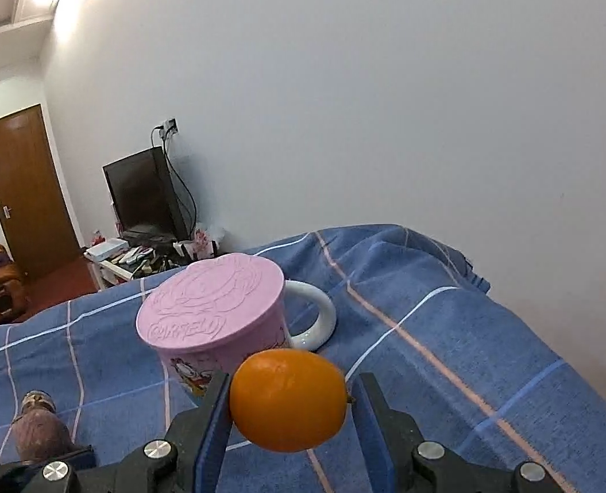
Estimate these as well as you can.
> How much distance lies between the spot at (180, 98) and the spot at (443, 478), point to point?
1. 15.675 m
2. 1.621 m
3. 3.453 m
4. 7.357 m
2
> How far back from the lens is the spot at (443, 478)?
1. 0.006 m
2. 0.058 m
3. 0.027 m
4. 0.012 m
2
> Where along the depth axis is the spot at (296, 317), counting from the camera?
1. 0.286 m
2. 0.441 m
1
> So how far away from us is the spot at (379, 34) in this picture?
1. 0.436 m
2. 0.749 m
2
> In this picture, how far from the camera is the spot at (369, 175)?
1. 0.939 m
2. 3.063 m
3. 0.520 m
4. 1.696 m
1
